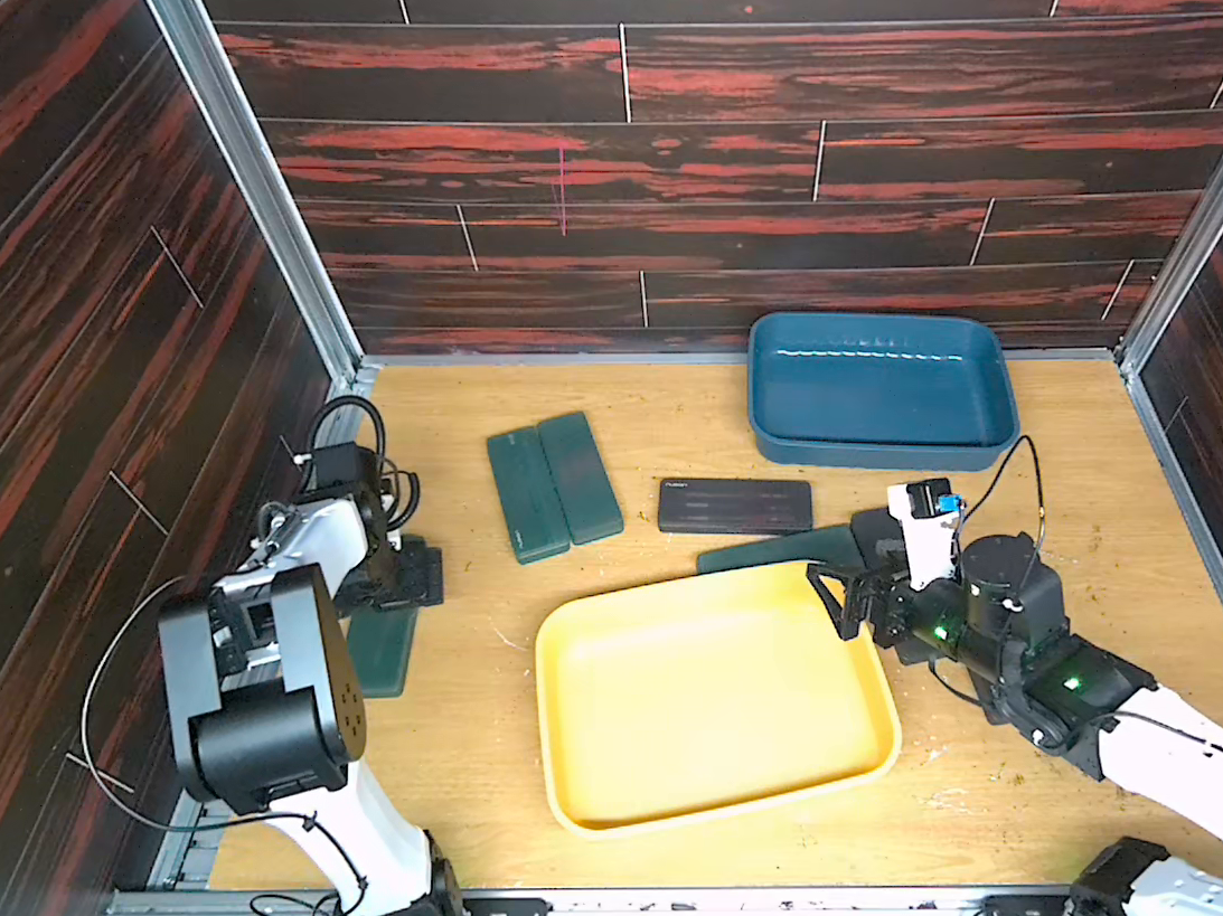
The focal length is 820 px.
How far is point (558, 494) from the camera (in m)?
1.042
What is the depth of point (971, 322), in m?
1.160
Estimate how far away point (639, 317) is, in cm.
119.8
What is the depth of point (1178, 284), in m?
1.131
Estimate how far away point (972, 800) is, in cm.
83.8
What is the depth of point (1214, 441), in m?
1.072
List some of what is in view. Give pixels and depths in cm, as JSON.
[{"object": "green pencil case", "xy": [590, 512], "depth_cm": 104.9}, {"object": "green pencil case", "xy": [530, 500], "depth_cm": 104.4}, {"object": "teal plastic tray", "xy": [896, 394], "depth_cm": 121.2}]
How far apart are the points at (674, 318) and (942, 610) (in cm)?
64.8
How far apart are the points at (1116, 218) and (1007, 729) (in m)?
0.665
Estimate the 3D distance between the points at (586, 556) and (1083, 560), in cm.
61.3
